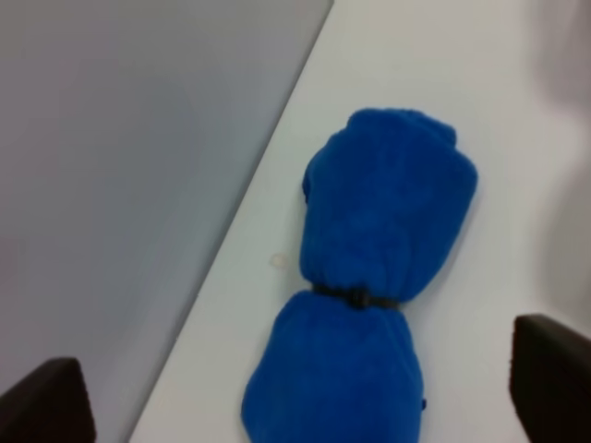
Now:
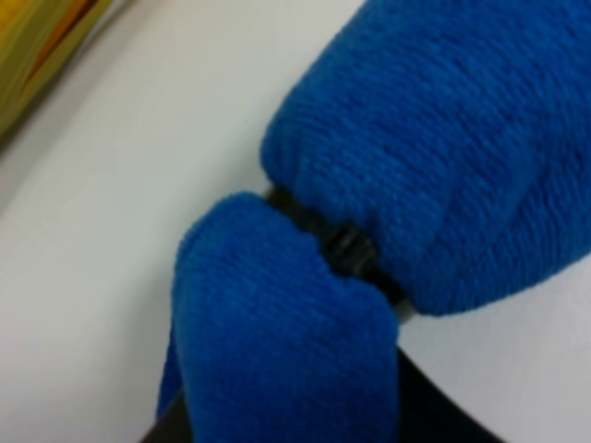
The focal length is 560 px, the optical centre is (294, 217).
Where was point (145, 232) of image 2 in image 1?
out of view
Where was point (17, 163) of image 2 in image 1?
out of view
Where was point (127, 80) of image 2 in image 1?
out of view
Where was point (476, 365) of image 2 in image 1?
out of view
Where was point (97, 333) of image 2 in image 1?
out of view
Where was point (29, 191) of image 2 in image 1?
out of view
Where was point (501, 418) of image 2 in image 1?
out of view
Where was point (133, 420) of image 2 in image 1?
out of view
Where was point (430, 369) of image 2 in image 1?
out of view
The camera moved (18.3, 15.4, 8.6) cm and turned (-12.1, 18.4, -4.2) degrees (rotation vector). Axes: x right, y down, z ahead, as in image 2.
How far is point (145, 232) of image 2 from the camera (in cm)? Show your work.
In image 1: out of view, so can't triangulate
Depth: about 16.6 cm
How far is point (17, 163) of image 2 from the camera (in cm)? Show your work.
In image 1: out of view, so can't triangulate
Depth: about 17.0 cm
